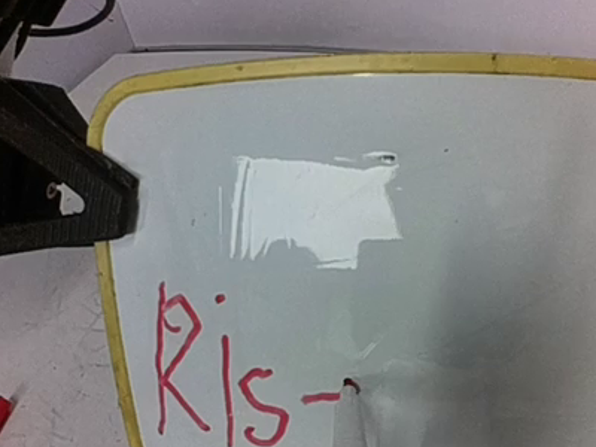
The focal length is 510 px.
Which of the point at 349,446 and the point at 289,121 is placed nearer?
the point at 349,446

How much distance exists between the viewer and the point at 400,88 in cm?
13.1

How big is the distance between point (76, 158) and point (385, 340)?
0.357 ft

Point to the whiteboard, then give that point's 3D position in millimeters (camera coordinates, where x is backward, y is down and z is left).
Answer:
(566,303), at (-126, 21, -73)

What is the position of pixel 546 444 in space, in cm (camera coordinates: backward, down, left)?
(-13.3, 6.6, -7.5)

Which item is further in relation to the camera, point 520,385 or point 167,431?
point 167,431

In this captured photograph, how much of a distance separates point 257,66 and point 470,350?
10.1cm

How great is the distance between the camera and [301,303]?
0.149 m

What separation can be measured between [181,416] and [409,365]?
0.084 m

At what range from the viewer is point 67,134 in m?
0.155

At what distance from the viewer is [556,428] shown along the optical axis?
0.431ft

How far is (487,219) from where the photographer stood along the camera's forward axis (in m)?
0.129

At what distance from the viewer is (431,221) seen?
5.27 inches

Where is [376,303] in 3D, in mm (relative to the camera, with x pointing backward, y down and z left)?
(-142, 22, -22)

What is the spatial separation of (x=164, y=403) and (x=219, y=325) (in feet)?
0.133

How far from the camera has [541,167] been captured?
12.3 cm

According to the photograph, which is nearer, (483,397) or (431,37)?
(483,397)

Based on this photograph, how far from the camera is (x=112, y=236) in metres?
0.154
